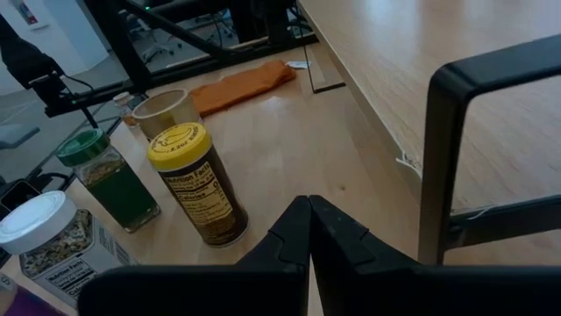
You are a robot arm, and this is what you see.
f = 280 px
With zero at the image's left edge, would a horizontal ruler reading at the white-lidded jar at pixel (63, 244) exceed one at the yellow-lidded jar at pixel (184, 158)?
no
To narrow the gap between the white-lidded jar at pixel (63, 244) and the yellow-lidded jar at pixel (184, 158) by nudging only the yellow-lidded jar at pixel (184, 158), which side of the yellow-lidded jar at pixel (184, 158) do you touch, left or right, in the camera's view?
right
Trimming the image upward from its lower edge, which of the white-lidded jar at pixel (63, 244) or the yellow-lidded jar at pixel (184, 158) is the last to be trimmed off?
the yellow-lidded jar
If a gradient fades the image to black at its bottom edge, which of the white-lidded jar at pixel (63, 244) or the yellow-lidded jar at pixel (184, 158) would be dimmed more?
the white-lidded jar
